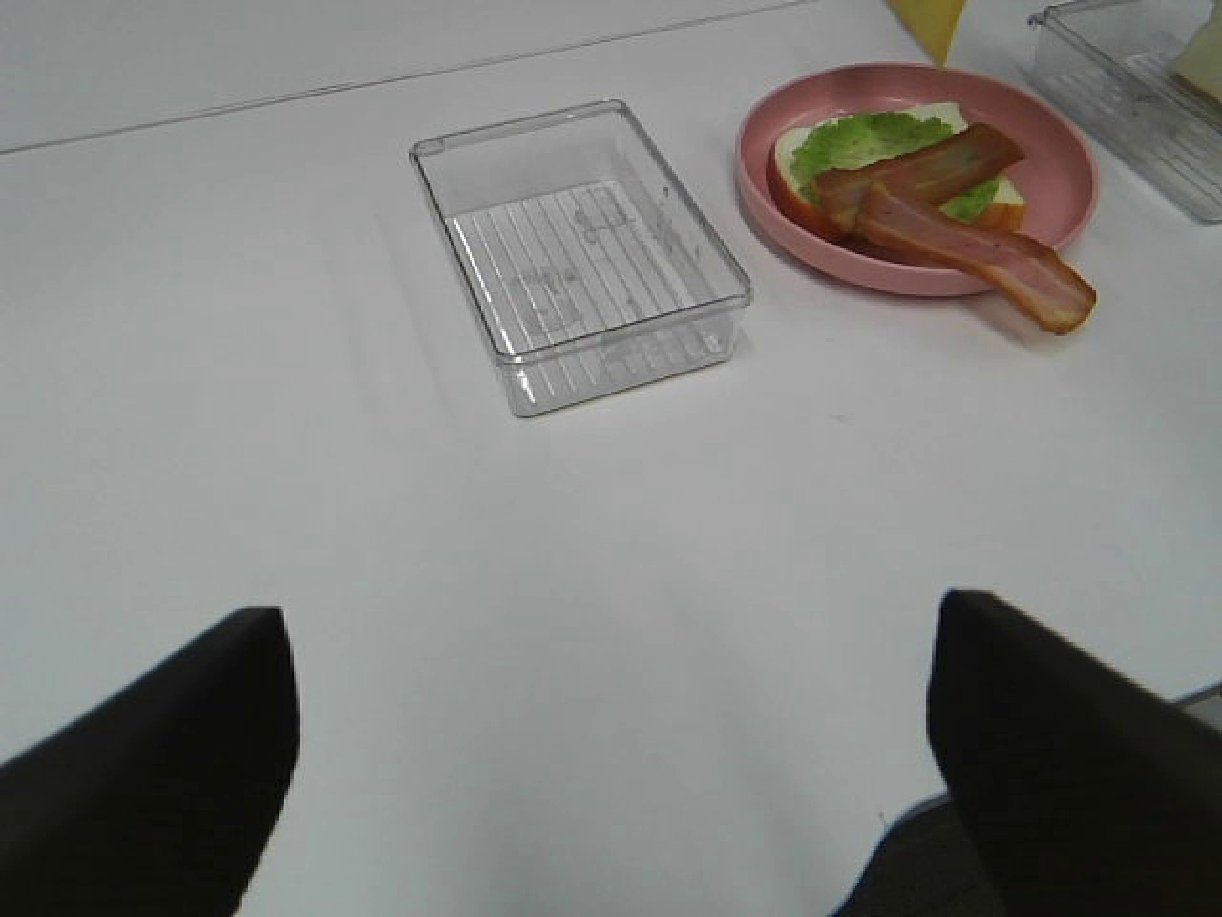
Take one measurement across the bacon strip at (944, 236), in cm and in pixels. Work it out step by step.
Physical span ~ 13.1 cm
Endpoints: (865, 196), (1092, 311)
Span in pixels = sqrt((1092 - 865)**2 + (311 - 196)**2) = 254 px
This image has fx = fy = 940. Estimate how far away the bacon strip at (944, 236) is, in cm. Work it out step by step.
Depth = focal length * physical span / span in pixels = 940 * 13.1 / 254 = 48.5 cm
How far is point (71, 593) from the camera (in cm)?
40.8
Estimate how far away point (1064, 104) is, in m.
0.643
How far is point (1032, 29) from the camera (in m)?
0.720
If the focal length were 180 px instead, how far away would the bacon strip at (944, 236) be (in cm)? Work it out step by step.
Depth = focal length * physical span / span in pixels = 180 * 13.1 / 254 = 9.3 cm
